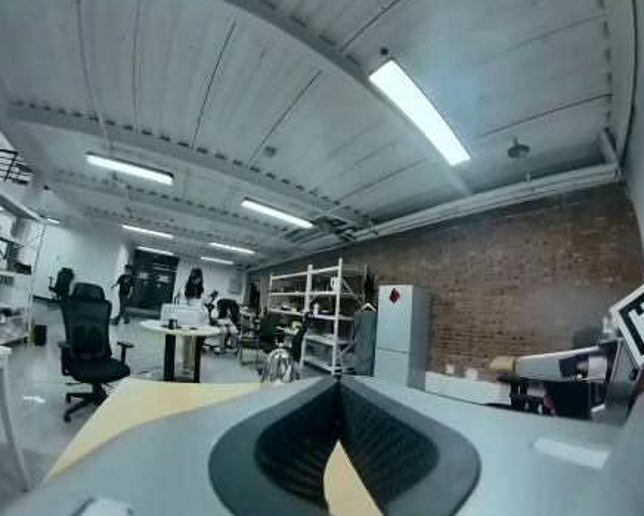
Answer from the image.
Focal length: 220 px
Which has more distance from the camera: the spot at pixel (139, 330) or the spot at pixel (497, 111)? Format: JSON
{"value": "spot at pixel (139, 330)"}
What's the range from the camera to the spot at pixel (192, 219) (m)? Format: JSON
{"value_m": 4.54}
Is the spot at pixel (313, 95) further back in the scene than the spot at pixel (214, 221)? Format: JSON
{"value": false}
How far off is the spot at pixel (310, 294) from whoever took this picture (m)? Format: JSON
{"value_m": 4.20}
Less than 4 meters between the lens and the spot at pixel (169, 290)? Format: JSON
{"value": false}
